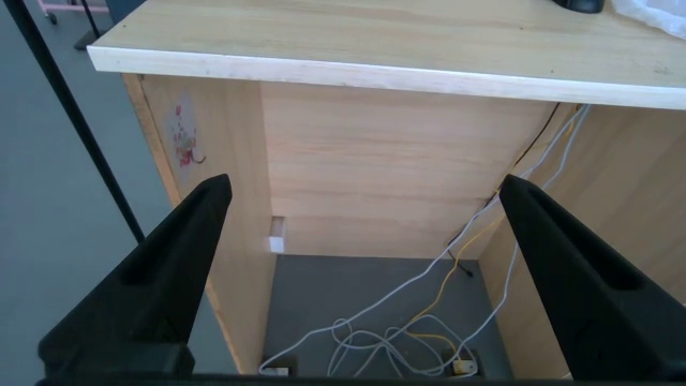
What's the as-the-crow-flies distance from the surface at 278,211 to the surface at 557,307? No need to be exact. 40 inches
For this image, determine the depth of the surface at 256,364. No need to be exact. 36 inches
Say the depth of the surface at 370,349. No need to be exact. 42 inches
